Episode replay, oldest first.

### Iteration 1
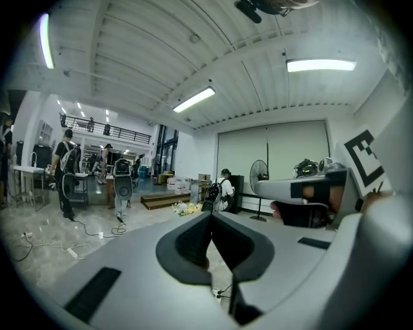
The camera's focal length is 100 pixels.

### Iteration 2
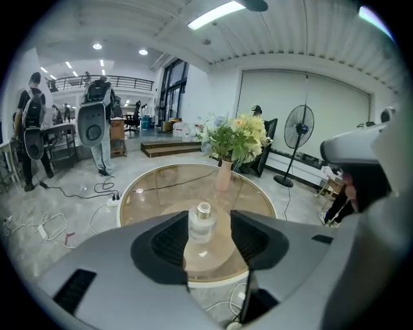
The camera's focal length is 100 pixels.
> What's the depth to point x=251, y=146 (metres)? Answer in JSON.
{"value_m": 0.27}
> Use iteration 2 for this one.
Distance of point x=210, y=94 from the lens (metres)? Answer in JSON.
{"value_m": 2.76}
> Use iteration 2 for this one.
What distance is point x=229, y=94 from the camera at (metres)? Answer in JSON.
{"value_m": 2.36}
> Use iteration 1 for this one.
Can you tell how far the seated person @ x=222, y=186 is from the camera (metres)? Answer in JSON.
{"value_m": 1.96}
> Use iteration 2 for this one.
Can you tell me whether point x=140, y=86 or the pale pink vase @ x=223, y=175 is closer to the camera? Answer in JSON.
{"value": "pale pink vase @ x=223, y=175"}
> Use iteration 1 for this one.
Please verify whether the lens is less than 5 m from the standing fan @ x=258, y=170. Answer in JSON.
{"value": true}
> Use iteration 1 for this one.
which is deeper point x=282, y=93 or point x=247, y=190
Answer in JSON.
{"value": "point x=247, y=190"}
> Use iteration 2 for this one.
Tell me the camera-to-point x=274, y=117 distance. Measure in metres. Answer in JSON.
{"value_m": 1.95}
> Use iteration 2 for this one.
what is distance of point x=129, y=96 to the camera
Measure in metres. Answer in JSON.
{"value_m": 4.74}
